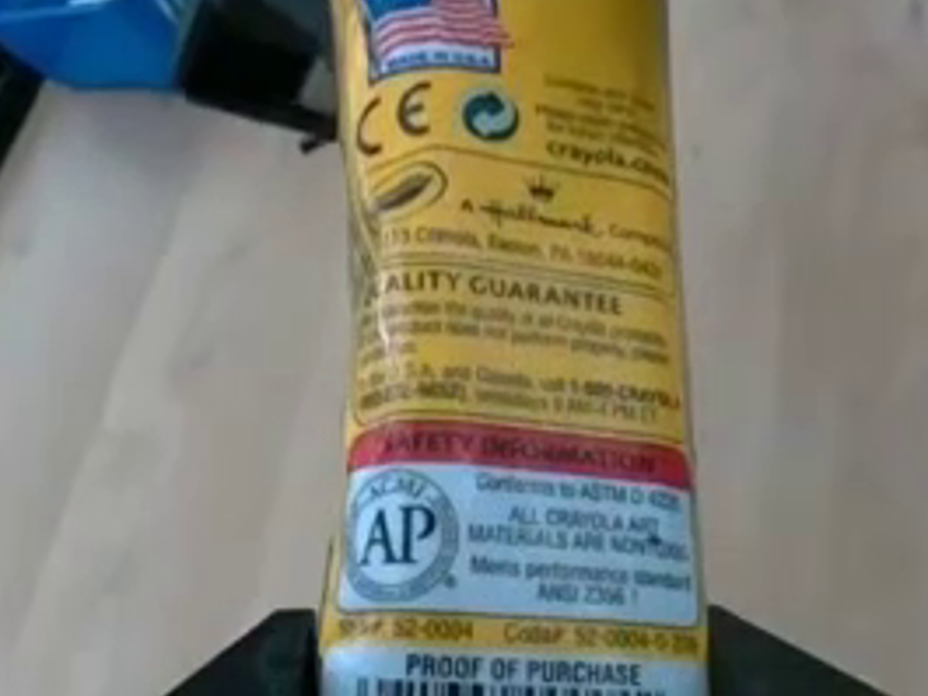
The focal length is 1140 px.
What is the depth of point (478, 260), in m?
0.090
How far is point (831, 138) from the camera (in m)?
0.274
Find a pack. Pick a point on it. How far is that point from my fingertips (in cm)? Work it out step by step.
Where the fingertips would meet: at (489, 646), depth ≈ 11.0 cm
Pack: at (520, 334), depth ≈ 8.9 cm
Ahead = object depth − fingertip depth = 8.9 − 11.0 = -2.1 cm
Right of the fingertips ≈ 0.1 cm
Down from the fingertips ≈ -2.8 cm
Distance = √(ahead² + right² + down²) = √((-2.1)² + 0.1² + (-2.8)²) = 3.5 cm
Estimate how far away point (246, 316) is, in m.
0.372
